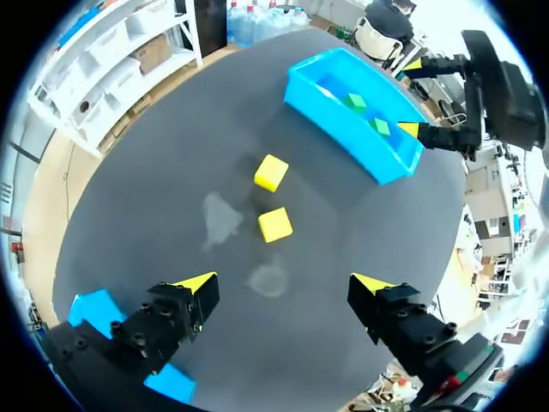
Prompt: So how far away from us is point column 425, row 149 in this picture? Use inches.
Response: 13 in

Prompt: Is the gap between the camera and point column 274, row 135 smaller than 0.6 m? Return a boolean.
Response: True

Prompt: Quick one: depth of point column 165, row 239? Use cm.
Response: 20 cm

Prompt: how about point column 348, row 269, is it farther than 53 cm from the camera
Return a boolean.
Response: False

